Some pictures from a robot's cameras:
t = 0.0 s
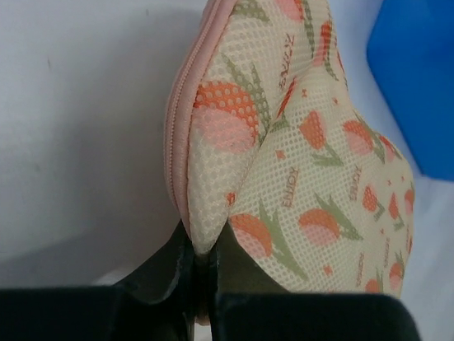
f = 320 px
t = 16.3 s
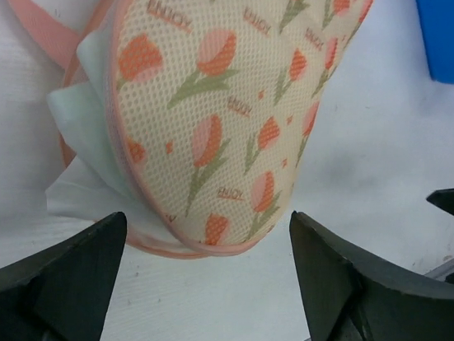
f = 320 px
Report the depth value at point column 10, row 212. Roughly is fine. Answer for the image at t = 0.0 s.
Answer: approx. 13 cm
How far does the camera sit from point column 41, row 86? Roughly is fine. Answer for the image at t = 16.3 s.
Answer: approx. 18 cm
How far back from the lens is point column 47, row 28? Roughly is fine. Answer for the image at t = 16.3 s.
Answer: approx. 17 cm
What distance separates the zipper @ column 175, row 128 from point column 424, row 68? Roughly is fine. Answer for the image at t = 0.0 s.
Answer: approx. 31 cm
